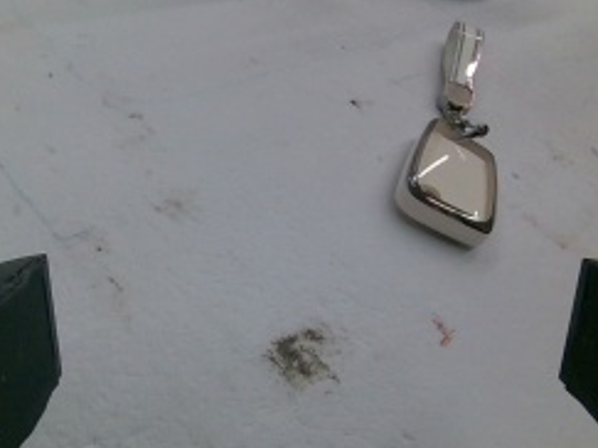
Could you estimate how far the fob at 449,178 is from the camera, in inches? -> The camera is 9.2in from the fob at 449,178.
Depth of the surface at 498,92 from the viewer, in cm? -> Somewhere near 33.8cm.
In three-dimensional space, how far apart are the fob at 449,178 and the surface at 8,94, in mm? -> Estimated: 188mm.
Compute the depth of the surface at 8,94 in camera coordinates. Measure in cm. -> 21.5cm.
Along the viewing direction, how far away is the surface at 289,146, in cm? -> It's roughly 24.3cm from the lens.
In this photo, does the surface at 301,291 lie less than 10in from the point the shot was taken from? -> Yes
